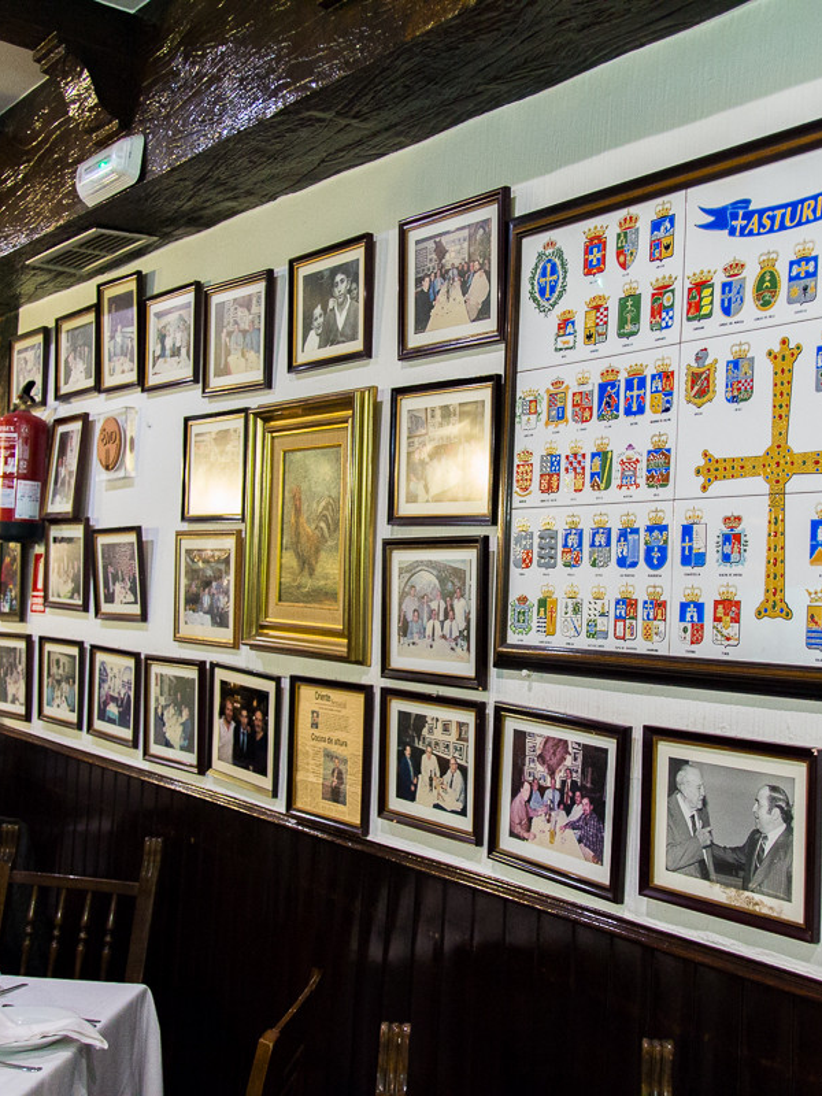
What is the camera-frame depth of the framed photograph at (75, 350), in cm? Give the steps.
Edges: (75, 311), (75, 394)
Real size parallel to the image plane ≈ 34.3 cm
Size in pixels = 394 − 311 = 83 px
Focal length ≈ 1010 px
Distance from the camera = focal length × real size / size in pixels = 1010 × 34.3 / 83 = 417.4 cm
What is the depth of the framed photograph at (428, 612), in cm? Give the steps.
Edges: (436, 537), (436, 684)
Real size parallel to the image plane ≈ 36.9 cm
Size in pixels = 684 − 537 = 147 px
Distance from the camera = focal length × real size / size in pixels = 1010 × 36.9 / 147 = 253.5 cm
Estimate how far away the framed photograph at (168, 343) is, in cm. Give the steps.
Edges: (175, 288), (171, 387)
Real size parallel to the image plane ≈ 35.4 cm
Size in pixels = √((175 − 171)² + (387 − 288)²) = 99 px
Distance from the camera = focal length × real size / size in pixels = 1010 × 35.4 / 99 = 361.2 cm
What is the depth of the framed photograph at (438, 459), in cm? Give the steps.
Edges: (444, 381), (444, 524)
Real size parallel to the image plane ≈ 35.9 cm
Size in pixels = 524 − 381 = 143 px
Distance from the camera = focal length × real size / size in pixels = 1010 × 35.9 / 143 = 253.6 cm
